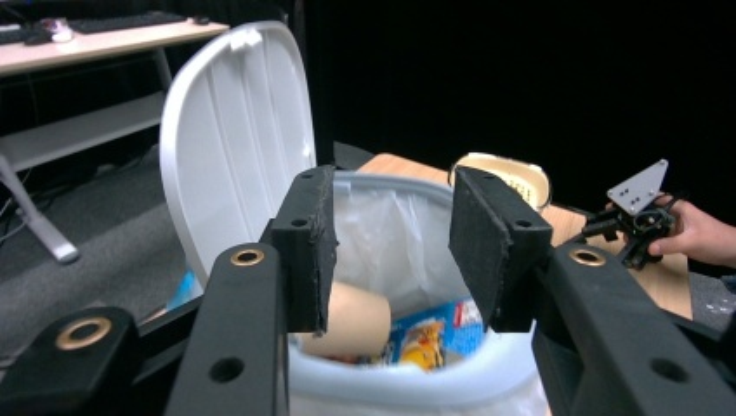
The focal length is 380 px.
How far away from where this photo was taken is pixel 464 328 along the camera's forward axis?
32.1 centimetres

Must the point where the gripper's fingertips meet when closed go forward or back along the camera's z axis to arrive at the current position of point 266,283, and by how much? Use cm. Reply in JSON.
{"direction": "back", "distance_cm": 4.0}

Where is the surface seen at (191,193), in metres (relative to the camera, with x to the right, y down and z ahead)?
(-0.068, -0.006, 0.145)

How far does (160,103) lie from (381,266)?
208.2cm

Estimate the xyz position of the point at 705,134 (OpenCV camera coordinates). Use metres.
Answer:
(0.940, -0.206, 1.041)

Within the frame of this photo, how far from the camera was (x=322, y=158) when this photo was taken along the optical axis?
184.6 cm

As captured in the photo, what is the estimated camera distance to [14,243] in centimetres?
155.3

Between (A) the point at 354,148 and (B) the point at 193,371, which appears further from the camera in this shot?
(A) the point at 354,148

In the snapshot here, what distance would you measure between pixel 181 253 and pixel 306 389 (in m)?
1.553

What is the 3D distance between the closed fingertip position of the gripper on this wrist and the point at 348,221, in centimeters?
22.4

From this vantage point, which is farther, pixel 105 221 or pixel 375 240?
pixel 105 221

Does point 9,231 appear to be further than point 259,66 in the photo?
Yes

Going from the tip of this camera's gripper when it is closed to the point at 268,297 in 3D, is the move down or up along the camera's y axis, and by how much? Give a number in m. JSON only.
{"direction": "down", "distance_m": 0.020}

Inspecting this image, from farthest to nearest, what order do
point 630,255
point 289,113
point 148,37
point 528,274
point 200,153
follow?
point 148,37
point 630,255
point 289,113
point 200,153
point 528,274

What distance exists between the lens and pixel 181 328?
0.069 meters

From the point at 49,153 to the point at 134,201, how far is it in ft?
1.239

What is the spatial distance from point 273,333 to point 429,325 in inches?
11.87

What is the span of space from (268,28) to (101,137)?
199.5 centimetres

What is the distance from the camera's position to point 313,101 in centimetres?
170.3

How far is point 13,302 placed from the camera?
131.2cm

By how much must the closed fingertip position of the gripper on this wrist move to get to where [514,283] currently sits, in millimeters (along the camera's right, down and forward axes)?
(27, 21, -27)

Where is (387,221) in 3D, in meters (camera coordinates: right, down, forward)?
(0.017, 0.011, 0.330)

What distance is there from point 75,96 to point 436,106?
5.453 feet

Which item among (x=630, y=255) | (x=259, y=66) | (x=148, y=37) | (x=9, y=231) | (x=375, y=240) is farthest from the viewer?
(x=9, y=231)

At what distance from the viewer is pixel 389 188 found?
1.049ft

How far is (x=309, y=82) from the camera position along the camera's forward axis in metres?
1.653

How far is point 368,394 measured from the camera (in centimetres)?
17.2
